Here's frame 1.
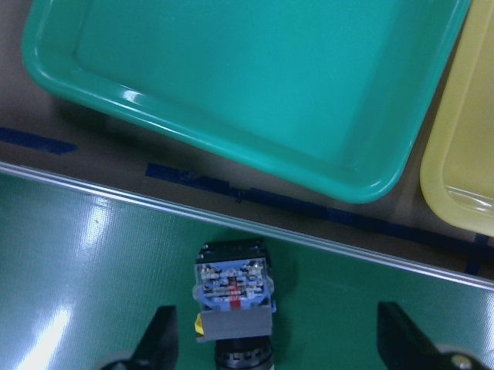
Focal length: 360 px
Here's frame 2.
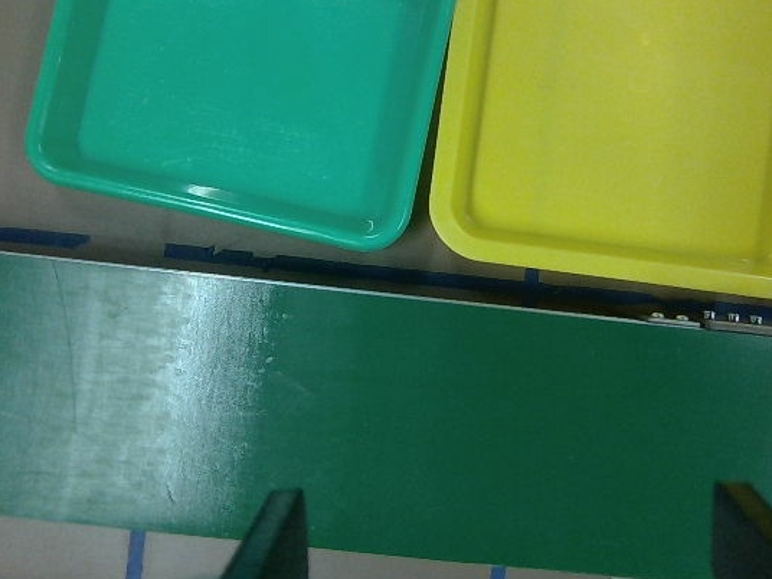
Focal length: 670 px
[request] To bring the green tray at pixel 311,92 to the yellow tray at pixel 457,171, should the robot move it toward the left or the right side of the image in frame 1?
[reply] right
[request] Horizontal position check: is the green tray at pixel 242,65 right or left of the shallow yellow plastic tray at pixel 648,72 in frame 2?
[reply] left
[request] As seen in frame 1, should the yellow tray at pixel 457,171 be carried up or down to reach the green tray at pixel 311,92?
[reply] up
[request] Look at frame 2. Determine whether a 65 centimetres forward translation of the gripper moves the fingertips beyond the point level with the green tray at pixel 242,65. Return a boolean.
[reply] true
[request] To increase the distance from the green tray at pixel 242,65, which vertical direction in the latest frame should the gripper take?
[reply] down
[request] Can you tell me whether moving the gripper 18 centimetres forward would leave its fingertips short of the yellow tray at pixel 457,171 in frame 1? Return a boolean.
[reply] false
